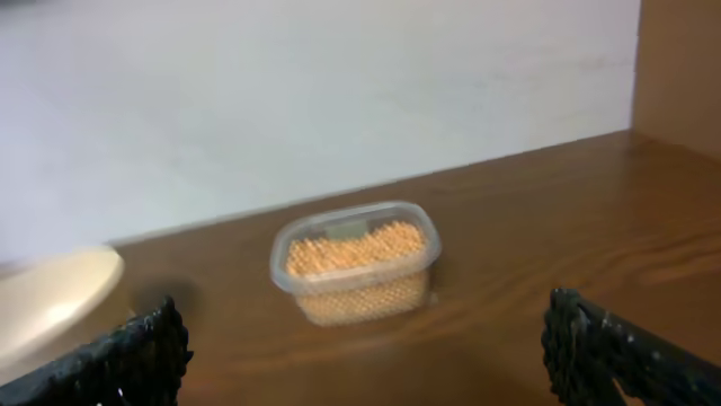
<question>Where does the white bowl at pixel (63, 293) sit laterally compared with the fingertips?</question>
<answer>Left: 12.1 inches</answer>
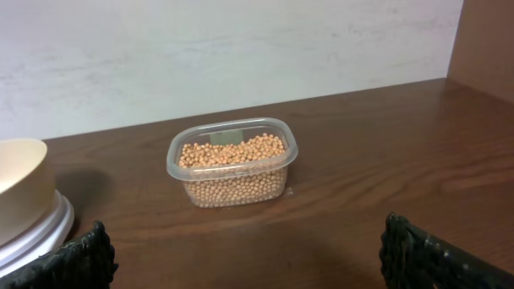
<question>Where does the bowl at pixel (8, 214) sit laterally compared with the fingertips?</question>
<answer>Left: 9.0 inches</answer>
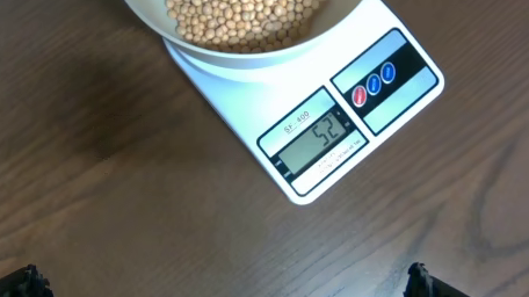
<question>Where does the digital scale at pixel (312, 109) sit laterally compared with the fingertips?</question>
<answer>Right: 2.5 inches</answer>
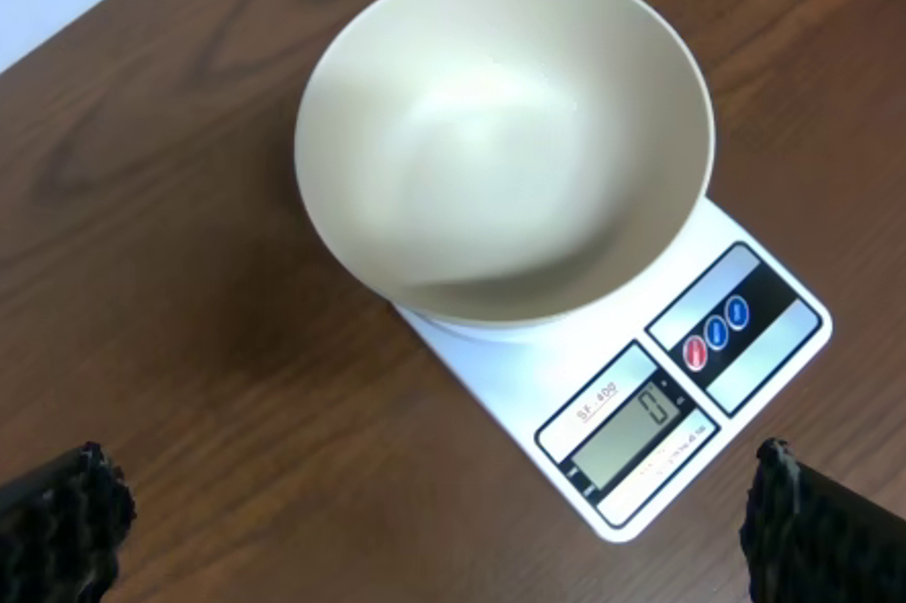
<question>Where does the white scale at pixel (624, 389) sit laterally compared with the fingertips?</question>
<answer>Right: 3.4 inches</answer>
